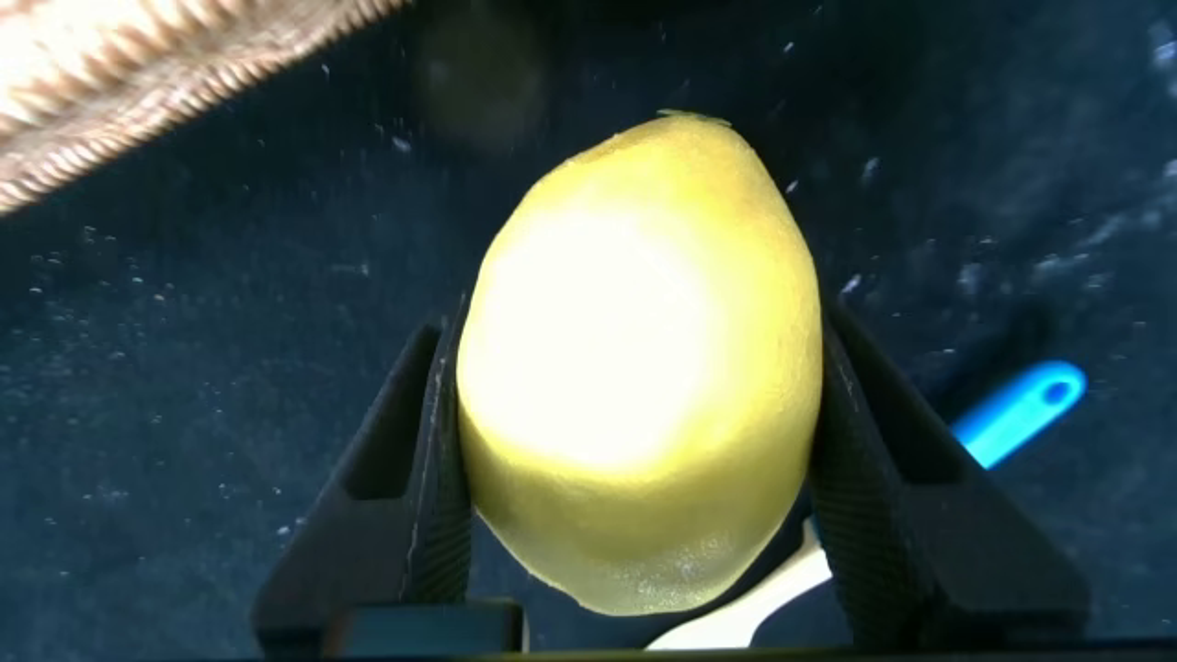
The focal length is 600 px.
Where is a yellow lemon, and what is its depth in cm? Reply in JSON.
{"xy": [639, 350], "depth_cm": 8.4}
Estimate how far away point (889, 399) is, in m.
0.09
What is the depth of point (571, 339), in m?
0.09
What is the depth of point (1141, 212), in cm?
13.5
